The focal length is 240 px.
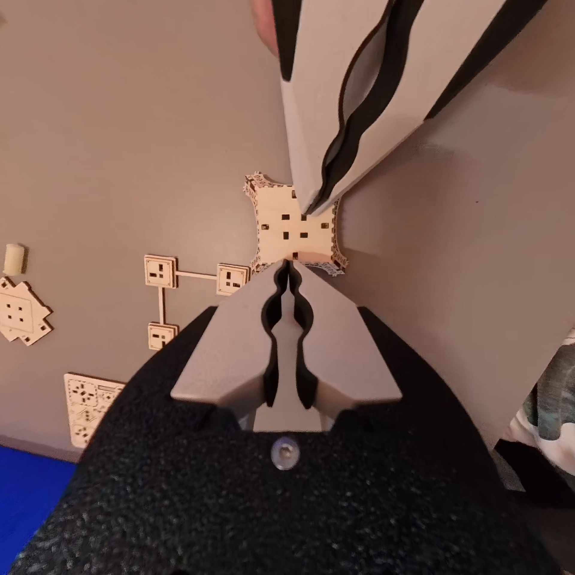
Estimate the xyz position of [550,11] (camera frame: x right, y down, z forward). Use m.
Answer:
(0.145, -0.153, 0.133)

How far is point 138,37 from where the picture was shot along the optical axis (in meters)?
0.154

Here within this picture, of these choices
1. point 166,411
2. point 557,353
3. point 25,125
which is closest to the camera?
point 166,411

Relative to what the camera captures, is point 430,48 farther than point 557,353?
No

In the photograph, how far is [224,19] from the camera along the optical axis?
14.7cm

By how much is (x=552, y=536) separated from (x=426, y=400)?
40.9 centimetres

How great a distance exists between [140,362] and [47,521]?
195mm

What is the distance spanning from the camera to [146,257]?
0.618 ft

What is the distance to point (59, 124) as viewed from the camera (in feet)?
0.562

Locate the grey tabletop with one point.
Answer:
(124,124)

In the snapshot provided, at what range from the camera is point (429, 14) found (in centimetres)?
7.3

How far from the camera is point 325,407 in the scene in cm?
7.1

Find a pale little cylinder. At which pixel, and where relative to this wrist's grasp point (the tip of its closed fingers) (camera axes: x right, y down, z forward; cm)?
(14, 258), offset (-22.1, -0.9, 4.2)

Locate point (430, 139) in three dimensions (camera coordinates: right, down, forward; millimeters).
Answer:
(92, -95, 155)

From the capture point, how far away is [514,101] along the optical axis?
0.146 m

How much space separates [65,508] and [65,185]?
0.221 metres

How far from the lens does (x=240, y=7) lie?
145 mm

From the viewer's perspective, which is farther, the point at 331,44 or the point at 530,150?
the point at 530,150

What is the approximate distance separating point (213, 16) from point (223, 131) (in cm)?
6.2
